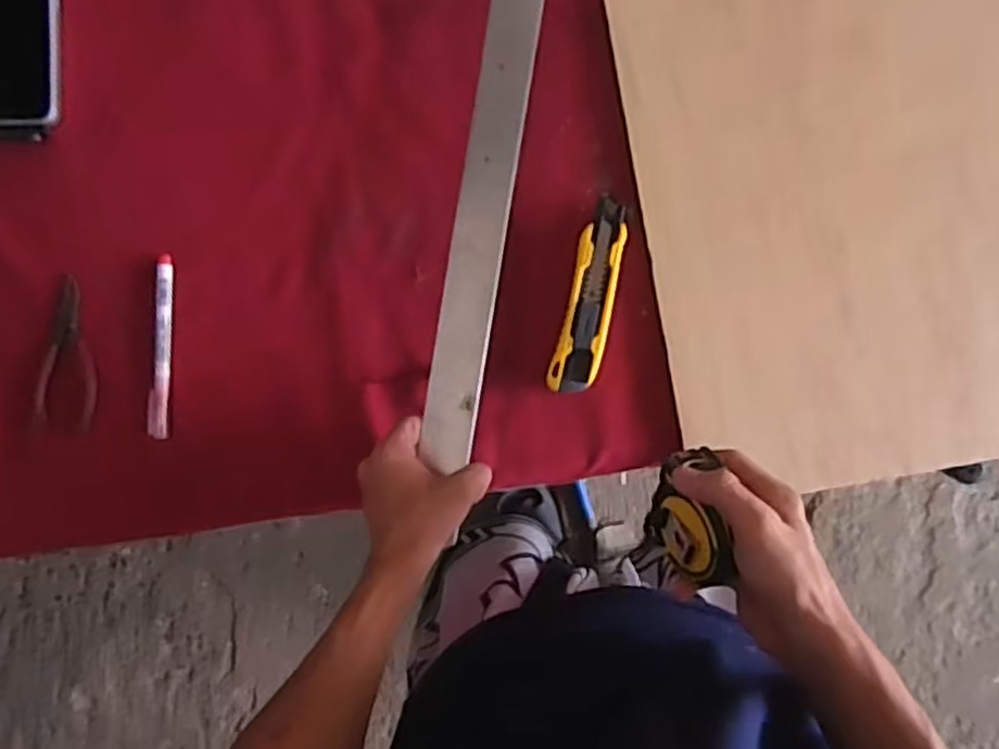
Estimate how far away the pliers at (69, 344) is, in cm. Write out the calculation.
Edges: (69, 276), (64, 429)
Physical size across the view ~ 11.9 cm
Size in pixels = sqrt((69 - 64)**2 + (429 - 276)**2) = 153 px
Focal length ~ 760 px
Depth = focal length * physical size / size in pixels = 760 * 11.9 / 153 = 59.1 cm
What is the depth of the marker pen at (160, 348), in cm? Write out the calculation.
Edges: (166, 255), (157, 441)
Physical size across the view ~ 14.4 cm
Size in pixels = sqrt((166 - 157)**2 + (441 - 255)**2) = 186 px
Depth = focal length * physical size / size in pixels = 760 * 14.4 / 186 = 58.8 cm
